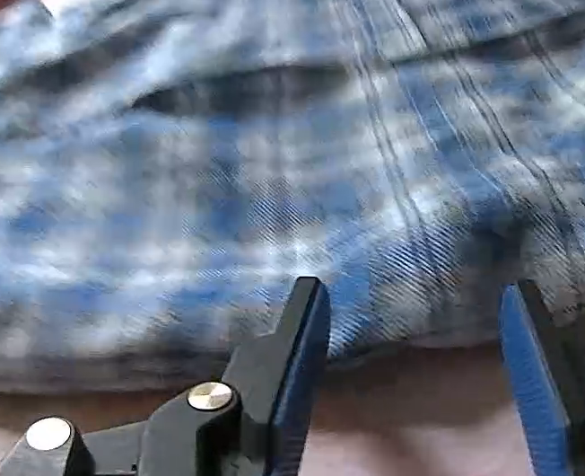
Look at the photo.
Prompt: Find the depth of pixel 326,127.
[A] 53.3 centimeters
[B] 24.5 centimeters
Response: [B]

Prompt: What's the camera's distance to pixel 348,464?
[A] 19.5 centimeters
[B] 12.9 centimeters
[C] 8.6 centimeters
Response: [B]

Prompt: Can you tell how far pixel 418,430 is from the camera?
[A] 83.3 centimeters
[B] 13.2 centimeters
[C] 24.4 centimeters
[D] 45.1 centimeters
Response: [B]

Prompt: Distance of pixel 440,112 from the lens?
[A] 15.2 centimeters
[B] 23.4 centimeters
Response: [B]

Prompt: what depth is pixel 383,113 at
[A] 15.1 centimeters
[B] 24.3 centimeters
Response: [B]

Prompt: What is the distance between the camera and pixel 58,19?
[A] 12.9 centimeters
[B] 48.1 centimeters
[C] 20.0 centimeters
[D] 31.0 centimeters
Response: [B]

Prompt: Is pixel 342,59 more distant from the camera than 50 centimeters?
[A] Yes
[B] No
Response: [B]

